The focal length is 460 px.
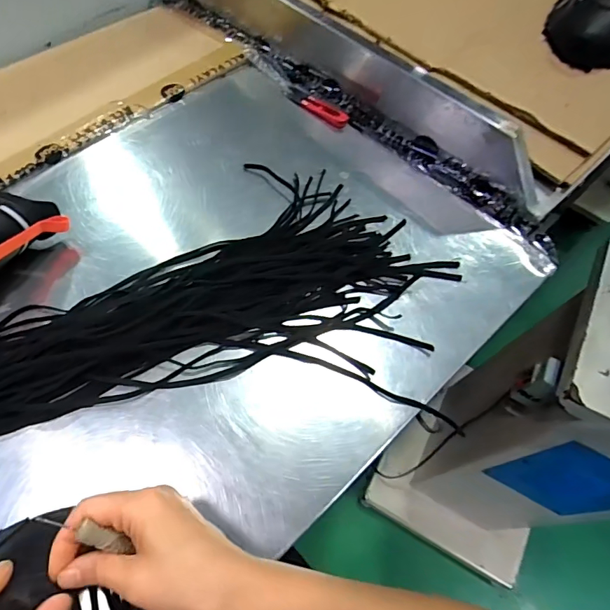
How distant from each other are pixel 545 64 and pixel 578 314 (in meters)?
0.33

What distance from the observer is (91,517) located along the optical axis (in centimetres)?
25.3

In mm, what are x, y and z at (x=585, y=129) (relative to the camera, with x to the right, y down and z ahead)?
(312, -205, 617)

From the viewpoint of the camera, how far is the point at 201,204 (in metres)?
0.53

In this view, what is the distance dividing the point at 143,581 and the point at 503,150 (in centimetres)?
53.5

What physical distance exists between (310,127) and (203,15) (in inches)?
11.26

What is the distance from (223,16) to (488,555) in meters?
1.18

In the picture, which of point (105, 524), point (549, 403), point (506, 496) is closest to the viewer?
point (105, 524)

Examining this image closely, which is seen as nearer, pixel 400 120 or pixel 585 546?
pixel 400 120

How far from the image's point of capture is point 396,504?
1125 millimetres

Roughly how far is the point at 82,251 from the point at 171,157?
170 mm

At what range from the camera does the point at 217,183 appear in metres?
0.55

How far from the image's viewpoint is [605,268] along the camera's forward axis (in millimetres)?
708

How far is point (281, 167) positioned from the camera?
1.877ft

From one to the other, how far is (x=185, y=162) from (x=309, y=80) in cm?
22.2

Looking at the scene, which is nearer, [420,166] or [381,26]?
[420,166]

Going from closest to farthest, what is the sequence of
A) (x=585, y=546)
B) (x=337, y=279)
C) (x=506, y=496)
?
(x=337, y=279)
(x=585, y=546)
(x=506, y=496)

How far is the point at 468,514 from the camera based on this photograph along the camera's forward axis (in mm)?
1135

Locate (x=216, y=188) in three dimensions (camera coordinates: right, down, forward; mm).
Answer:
(-113, -141, 544)

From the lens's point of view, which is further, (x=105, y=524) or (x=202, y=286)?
(x=202, y=286)

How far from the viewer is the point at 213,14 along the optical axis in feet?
2.28

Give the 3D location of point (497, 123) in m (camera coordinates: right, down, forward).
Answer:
(0.193, -0.193, 0.543)

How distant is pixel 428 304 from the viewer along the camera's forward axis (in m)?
0.52
